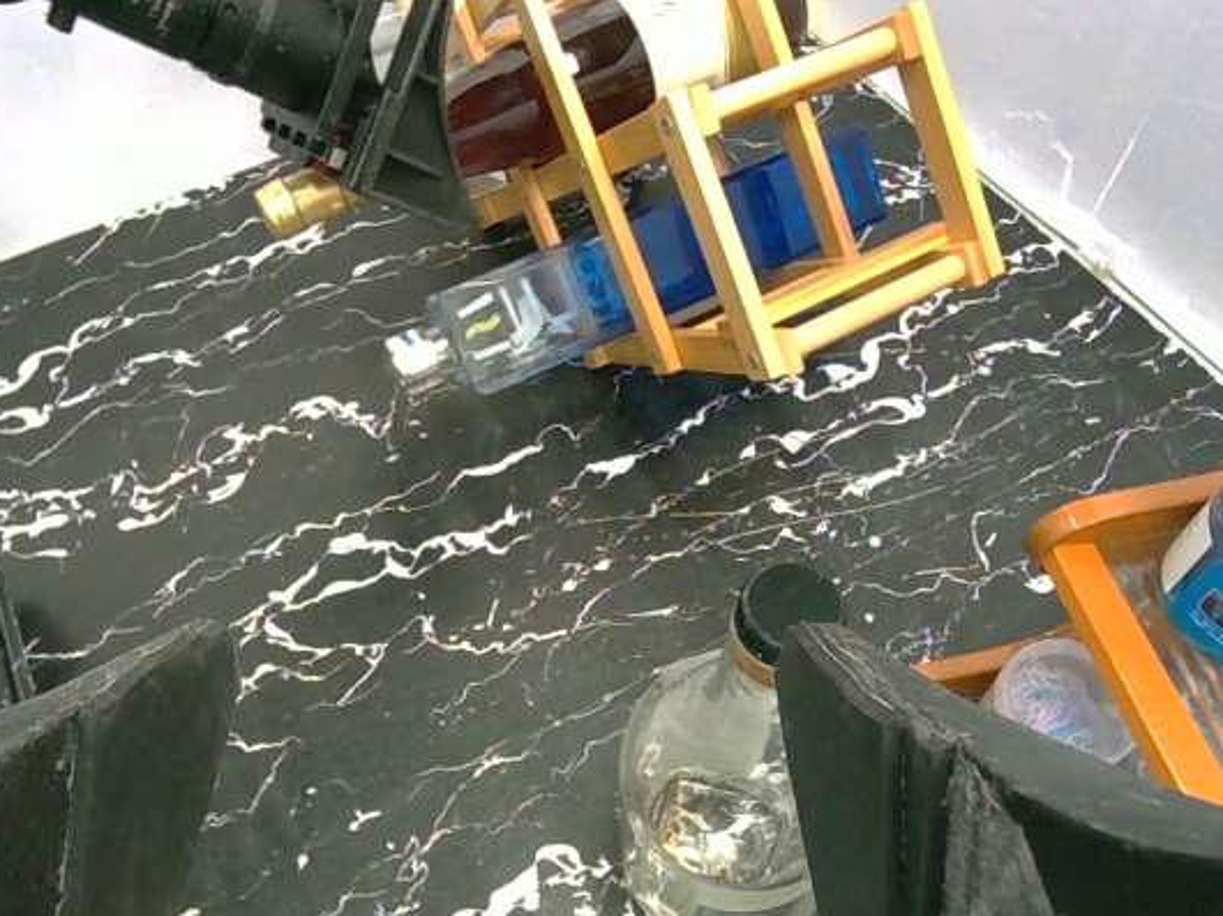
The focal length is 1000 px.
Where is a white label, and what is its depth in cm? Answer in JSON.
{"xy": [698, 24], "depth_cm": 53.7}
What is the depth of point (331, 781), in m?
0.503
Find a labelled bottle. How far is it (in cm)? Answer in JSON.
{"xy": [711, 836], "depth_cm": 34.0}
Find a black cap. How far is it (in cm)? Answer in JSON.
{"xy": [785, 596], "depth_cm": 26.2}
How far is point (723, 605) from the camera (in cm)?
54.6
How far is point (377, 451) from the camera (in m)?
0.612
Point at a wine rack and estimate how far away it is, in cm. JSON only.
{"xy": [827, 289], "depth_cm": 45.4}
